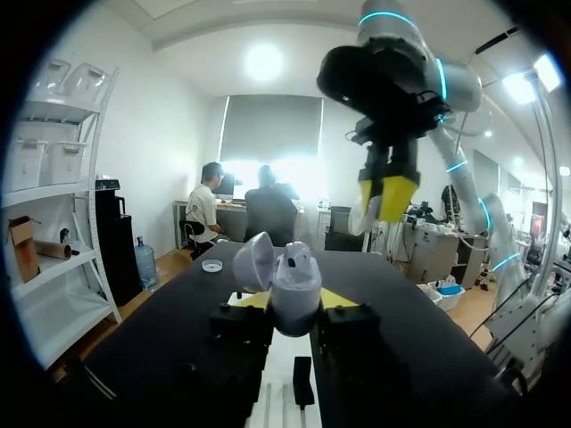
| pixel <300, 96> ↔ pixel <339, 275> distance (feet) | 9.6 |
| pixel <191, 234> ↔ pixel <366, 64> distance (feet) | 6.1 |
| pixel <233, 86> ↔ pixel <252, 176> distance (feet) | 5.0 |
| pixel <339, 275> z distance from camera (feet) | 1.7 |
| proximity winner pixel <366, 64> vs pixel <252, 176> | pixel <366, 64> |
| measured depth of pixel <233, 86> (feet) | 7.5 |
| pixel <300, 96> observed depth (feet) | 8.4 |
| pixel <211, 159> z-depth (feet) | 9.1 |
